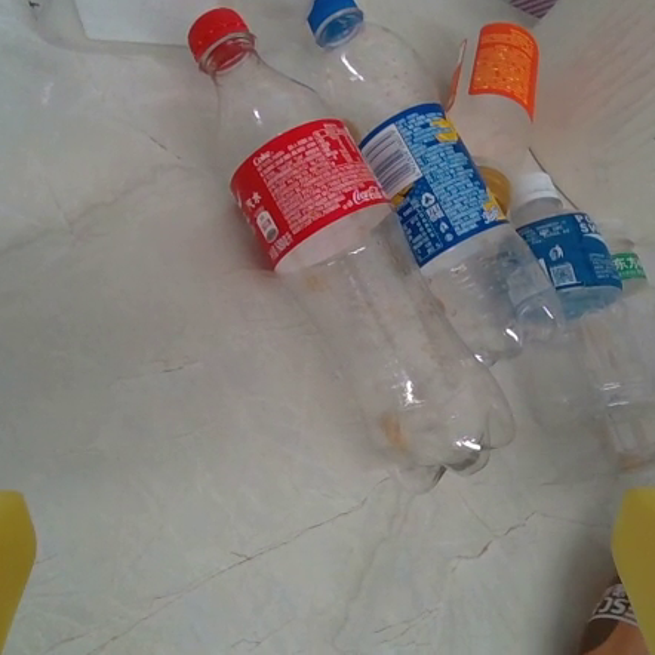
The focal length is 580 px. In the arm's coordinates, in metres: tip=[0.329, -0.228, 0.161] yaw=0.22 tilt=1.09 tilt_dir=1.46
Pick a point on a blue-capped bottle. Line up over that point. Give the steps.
Blue-capped bottle: at (430, 188)
Going straight down, the gripper lands at: (102, 588)
Gap right in the image ≈ 0.116 m
Gap up in the image ≈ 0.185 m
Image right, in the arm's axes = (cos(yaw), sin(yaw)) = (cos(0.22), sin(0.22)) = (0.976, 0.218)
Image up, in the arm's axes = (-sin(yaw), cos(yaw)) = (-0.218, 0.976)
Move = gap right × image right + gap up × image up = 0.116 × (0.976, 0.218) + 0.185 × (-0.218, 0.976) = (0.073, 0.206) m
New position = tip + move = (0.329, -0.228) + (0.073, 0.206) = (0.402, -0.022) m
Length of the move = √(0.073² + 0.206²) = 0.219 m
Lined up already (within 0.02 m)? 0.219 ≥ 0.02, so no
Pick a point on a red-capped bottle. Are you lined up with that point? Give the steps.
Red-capped bottle: at (313, 196)
Going straight down, the gripper lands at: (102, 588)
Gap right in the image ≈ 0.045 m
Gap up in the image ≈ 0.147 m
Image right, in the arm's axes = (cos(yaw), sin(yaw)) = (cos(0.22), sin(0.22)) = (0.976, 0.218)
Image up, in the arm's axes = (-sin(yaw), cos(yaw)) = (-0.218, 0.976)
Move = gap right × image right + gap up × image up = 0.045 × (0.976, 0.218) + 0.147 × (-0.218, 0.976) = (0.012, 0.153) m
New position = tip + move = (0.329, -0.228) + (0.012, 0.153) = (0.341, -0.075) m
Length of the move = √(0.012² + 0.153²) = 0.153 m
Lined up (within 0.02 m)? 0.153 ≥ 0.02, so no
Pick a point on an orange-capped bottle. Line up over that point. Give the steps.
Orange-capped bottle: at (500, 77)
Going straight down, the gripper lands at: (102, 588)
Gap right in the image ≈ 0.179 m
Gap up in the image ≈ 0.299 m
Image right, in the arm's axes = (cos(yaw), sin(yaw)) = (cos(0.22), sin(0.22)) = (0.976, 0.218)
Image up, in the arm's axes = (-sin(yaw), cos(yaw)) = (-0.218, 0.976)
Move = gap right × image right + gap up × image up = 0.179 × (0.976, 0.218) + 0.299 × (-0.218, 0.976) = (0.110, 0.331) m
New position = tip + move = (0.329, -0.228) + (0.110, 0.331) = (0.439, 0.103) m
Length of the move = √(0.110² + 0.331²) = 0.349 m
Lined up already (within 0.02 m)? 0.349 ≥ 0.02, so no
